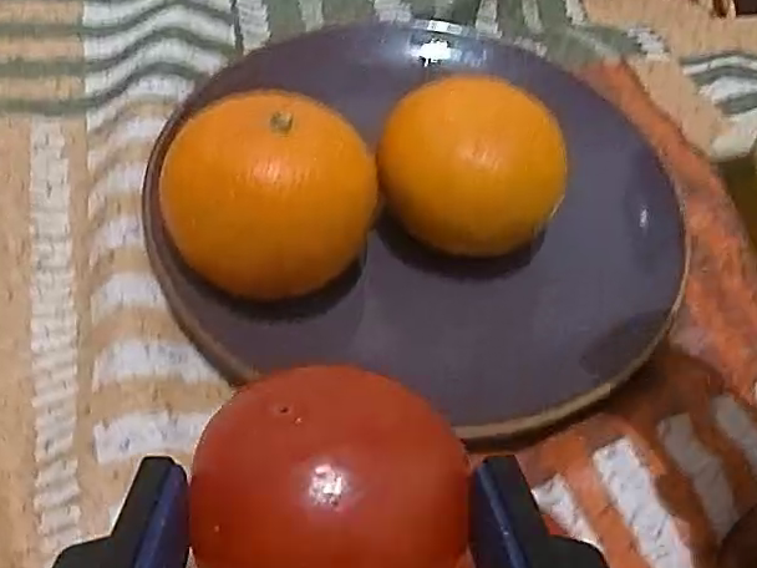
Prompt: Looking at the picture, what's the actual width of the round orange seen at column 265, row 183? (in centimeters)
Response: About 6.7 centimeters.

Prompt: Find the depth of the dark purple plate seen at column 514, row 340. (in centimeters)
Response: About 24.1 centimeters.

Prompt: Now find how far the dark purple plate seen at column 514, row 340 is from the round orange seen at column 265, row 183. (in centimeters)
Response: About 9.3 centimeters.

